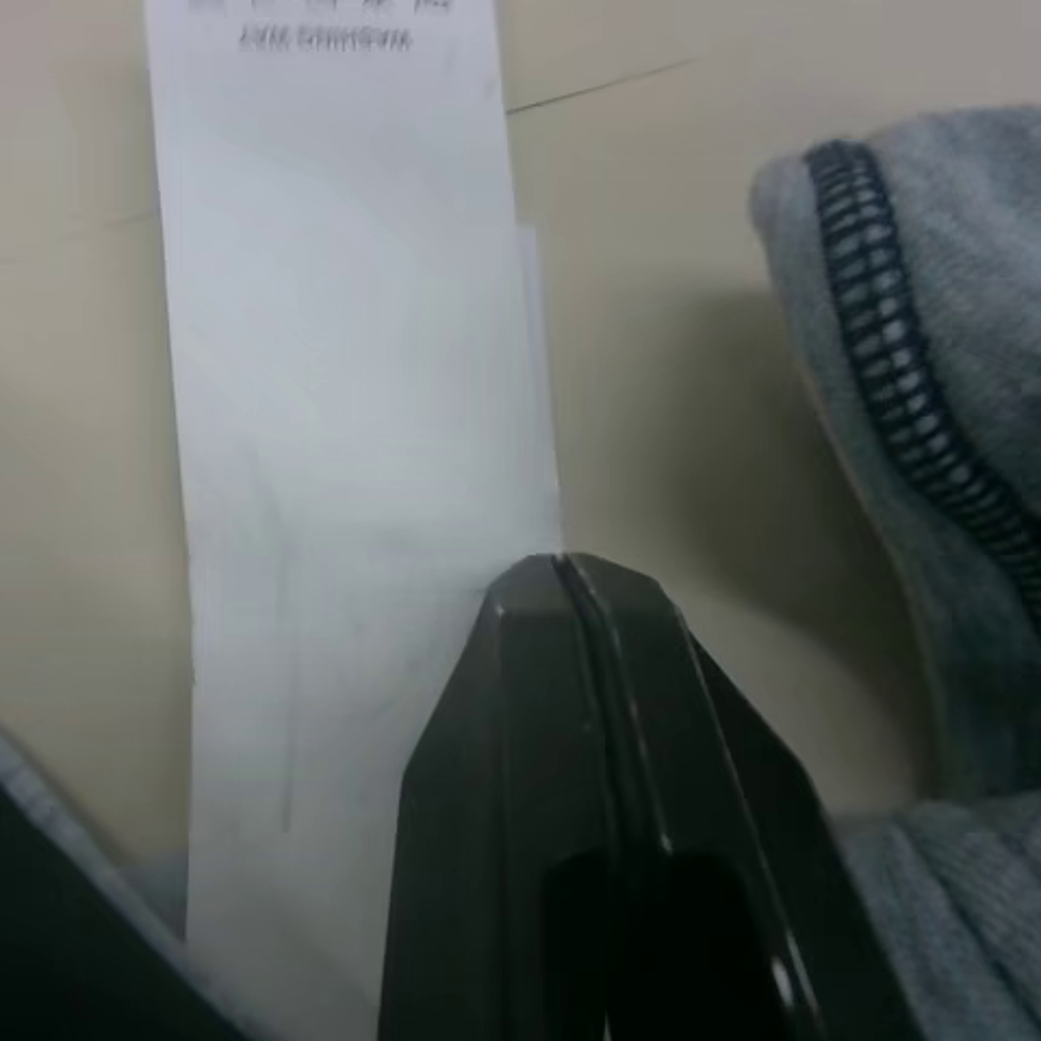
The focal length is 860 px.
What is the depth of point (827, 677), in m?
0.099
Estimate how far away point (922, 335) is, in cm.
7.9
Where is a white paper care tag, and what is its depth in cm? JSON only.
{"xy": [367, 439], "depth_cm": 10.0}
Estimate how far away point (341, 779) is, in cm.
8.8
